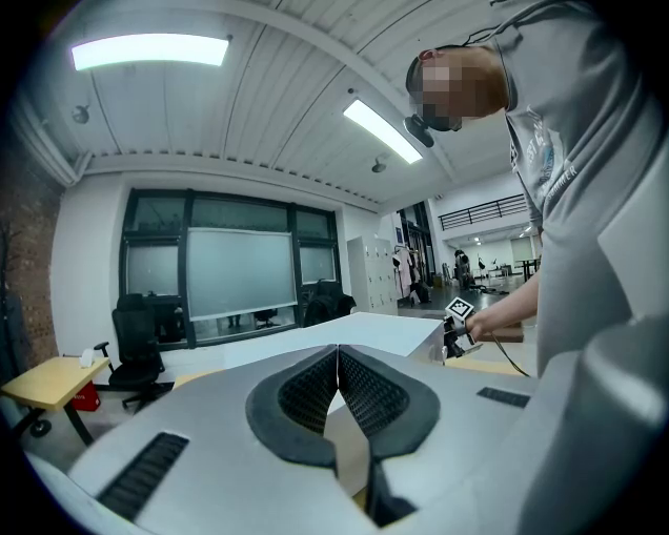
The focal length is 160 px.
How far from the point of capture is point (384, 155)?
2.101 metres

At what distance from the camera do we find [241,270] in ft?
7.407

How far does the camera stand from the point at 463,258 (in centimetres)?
465.5

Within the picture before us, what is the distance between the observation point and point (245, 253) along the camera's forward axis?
232.6cm

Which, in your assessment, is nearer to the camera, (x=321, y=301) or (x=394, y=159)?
(x=321, y=301)

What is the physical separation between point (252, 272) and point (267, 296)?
17.95 inches

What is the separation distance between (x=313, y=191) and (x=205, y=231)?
191.1 centimetres

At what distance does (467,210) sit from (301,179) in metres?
8.043

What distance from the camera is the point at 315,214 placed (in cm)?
327.8

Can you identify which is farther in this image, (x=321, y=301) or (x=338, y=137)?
(x=338, y=137)

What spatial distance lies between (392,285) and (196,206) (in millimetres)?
3849

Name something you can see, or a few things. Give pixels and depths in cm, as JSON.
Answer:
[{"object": "microwave", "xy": [367, 330], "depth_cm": 37.5}]

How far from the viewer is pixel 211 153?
62.19 inches

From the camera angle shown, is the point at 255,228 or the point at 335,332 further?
the point at 255,228

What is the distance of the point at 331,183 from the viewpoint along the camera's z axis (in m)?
2.827

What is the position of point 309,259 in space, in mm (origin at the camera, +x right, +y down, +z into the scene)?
(-470, -161, 2998)

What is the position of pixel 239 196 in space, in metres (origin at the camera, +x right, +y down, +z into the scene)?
(-1.580, -1.191, 2.294)

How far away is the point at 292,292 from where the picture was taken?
2737mm
